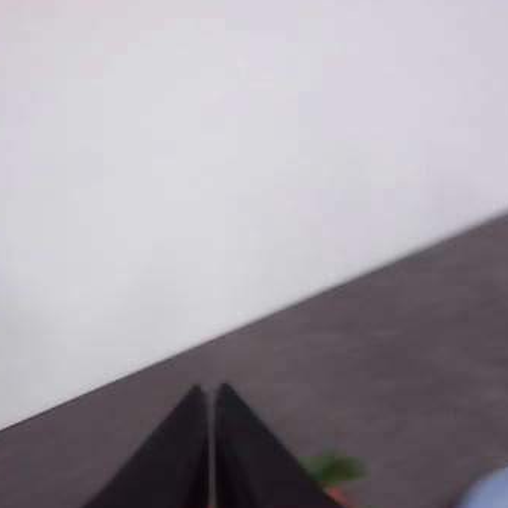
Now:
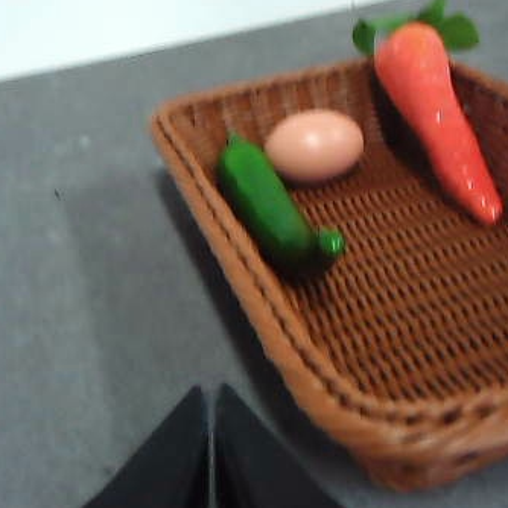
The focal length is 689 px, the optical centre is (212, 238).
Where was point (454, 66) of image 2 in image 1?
out of view
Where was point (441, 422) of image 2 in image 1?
out of view
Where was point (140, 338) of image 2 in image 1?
out of view
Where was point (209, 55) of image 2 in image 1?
[127, 414]
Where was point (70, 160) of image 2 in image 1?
out of view
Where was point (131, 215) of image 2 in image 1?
out of view
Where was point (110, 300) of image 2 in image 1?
out of view
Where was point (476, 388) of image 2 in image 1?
out of view
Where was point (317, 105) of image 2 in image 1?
out of view
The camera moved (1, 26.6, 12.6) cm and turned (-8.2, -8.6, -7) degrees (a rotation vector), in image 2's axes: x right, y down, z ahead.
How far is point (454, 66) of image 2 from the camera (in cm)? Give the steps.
Same point in image 1: out of view, so can't triangulate
Depth by eye ≈ 42.0 cm
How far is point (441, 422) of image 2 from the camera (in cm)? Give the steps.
Same point in image 1: out of view, so can't triangulate
Depth by eye ≈ 19.6 cm
